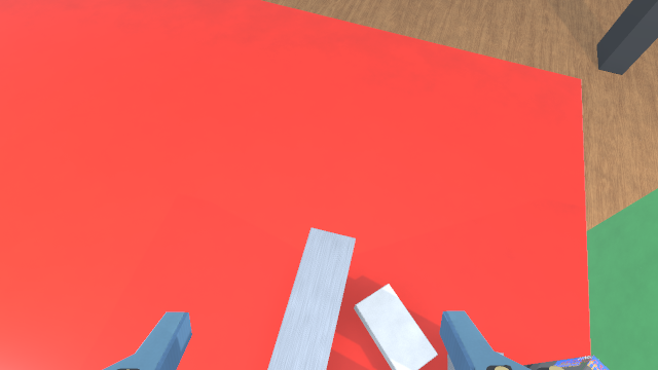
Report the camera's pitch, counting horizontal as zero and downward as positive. 59 degrees
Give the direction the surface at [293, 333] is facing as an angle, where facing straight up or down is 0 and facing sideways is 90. 0 degrees
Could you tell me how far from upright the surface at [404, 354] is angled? 90 degrees
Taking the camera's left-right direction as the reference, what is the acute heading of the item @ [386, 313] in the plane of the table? 58 degrees
